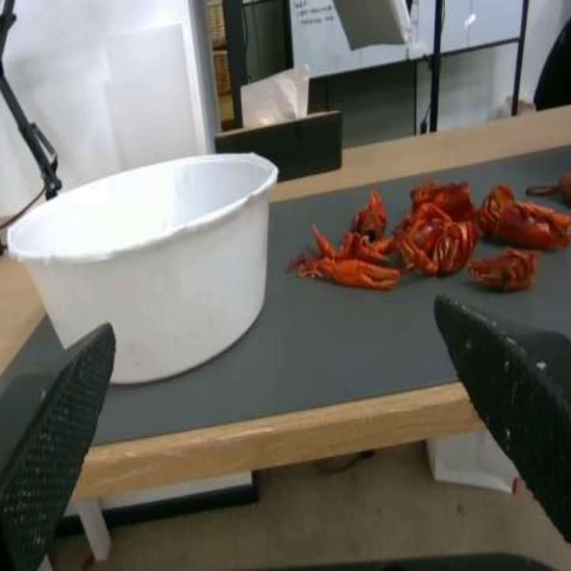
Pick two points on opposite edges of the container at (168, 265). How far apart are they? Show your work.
Real size ≈ 17.8 cm
Edges: (45, 307), (266, 233)
Size in the image = sqrt((266 - 45)^2 + (307 - 233)^2) = 233 px
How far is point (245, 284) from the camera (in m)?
0.318
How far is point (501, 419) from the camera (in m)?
0.082
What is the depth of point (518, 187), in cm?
52.7
